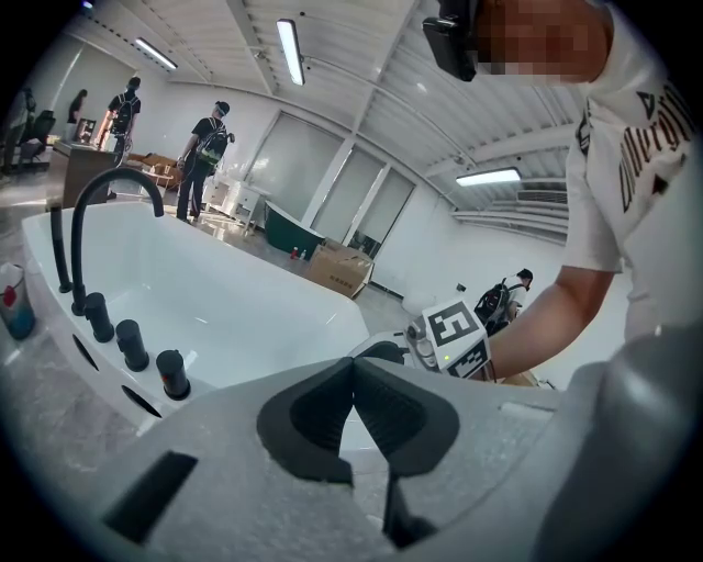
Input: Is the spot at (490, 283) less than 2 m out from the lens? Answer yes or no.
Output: No
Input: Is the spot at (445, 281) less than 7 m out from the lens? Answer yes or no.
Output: Yes
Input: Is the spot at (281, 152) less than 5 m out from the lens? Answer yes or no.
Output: Yes
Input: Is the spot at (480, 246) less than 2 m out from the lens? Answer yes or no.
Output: No
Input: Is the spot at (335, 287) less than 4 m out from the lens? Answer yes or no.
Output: Yes
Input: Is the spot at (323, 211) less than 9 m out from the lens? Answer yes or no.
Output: Yes
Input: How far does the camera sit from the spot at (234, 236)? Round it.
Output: ~2.4 m
